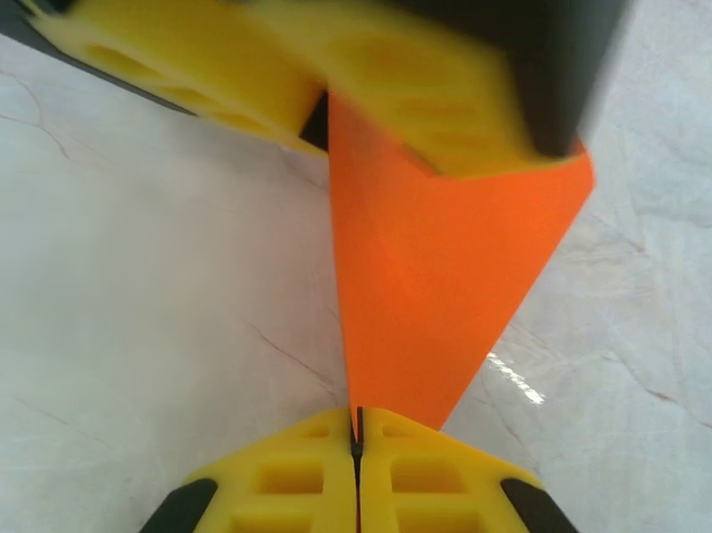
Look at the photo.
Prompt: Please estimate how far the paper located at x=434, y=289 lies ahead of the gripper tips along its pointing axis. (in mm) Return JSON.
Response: {"result_mm": 47}

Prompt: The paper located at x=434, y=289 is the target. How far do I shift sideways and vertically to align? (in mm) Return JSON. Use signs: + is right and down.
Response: {"right_mm": 23, "down_mm": -9}

